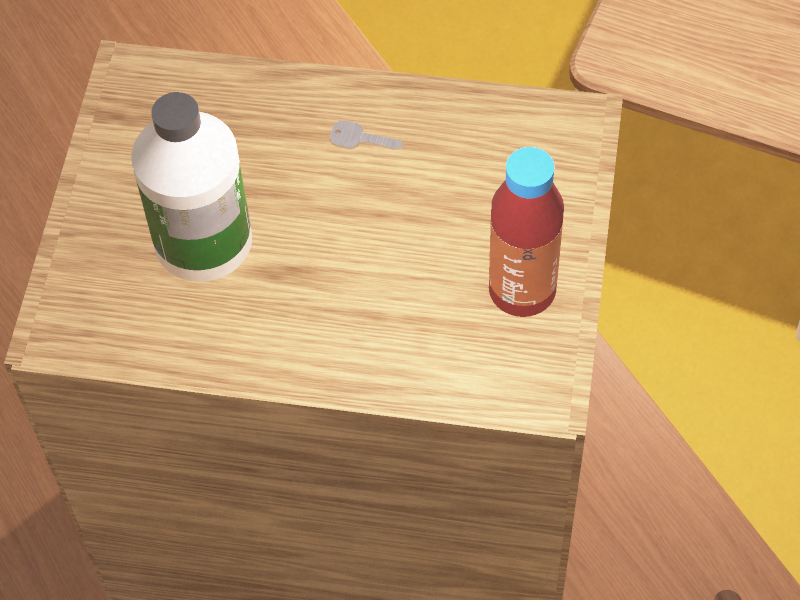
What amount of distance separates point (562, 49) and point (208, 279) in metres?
1.863

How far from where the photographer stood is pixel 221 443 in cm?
127.4

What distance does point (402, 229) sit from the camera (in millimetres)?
1274

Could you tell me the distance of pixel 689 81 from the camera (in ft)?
7.911

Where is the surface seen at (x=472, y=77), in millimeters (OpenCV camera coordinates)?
(120, -370, 3002)

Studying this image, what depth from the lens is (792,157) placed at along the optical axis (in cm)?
236.3

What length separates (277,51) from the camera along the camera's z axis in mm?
2069

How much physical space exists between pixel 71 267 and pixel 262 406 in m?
0.174

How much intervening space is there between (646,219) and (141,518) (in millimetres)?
1579

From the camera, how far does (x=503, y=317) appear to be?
48.61 inches

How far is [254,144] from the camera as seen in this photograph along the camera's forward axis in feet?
4.313

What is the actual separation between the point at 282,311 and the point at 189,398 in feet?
0.287

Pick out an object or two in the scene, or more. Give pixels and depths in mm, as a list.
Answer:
- bottle (192, 190): 1165 mm

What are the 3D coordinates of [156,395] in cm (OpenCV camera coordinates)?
(-16.5, 6.5, 122.4)

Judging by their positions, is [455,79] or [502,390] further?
[455,79]

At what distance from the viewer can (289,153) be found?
1.310m

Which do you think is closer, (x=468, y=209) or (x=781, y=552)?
(x=468, y=209)

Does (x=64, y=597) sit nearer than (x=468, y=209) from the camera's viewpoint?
No
